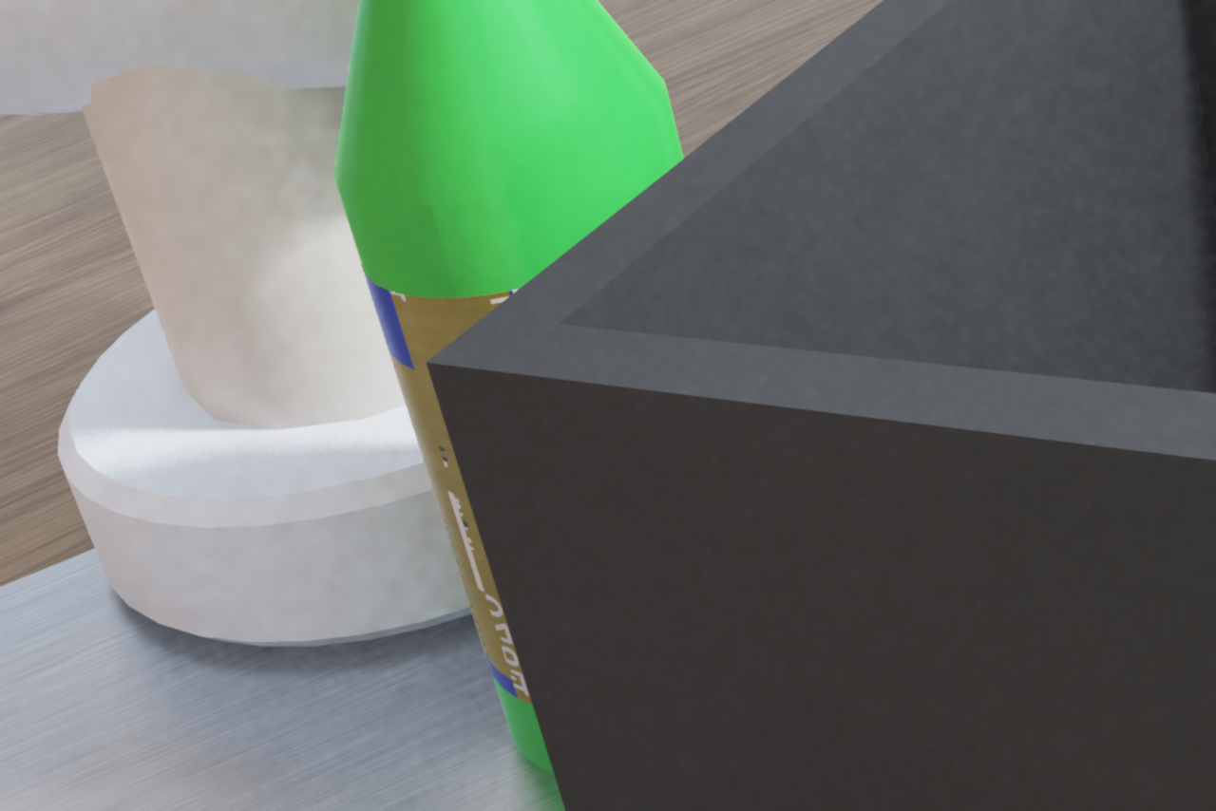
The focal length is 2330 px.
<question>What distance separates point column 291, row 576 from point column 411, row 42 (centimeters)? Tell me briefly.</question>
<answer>I get 13.7 centimeters.</answer>
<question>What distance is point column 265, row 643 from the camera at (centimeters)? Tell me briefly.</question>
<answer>Approximately 46.1 centimeters.</answer>
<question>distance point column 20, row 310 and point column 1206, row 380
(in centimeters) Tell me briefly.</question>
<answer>The distance is about 36.1 centimeters.</answer>
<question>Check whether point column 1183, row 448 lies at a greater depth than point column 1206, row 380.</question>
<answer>No</answer>
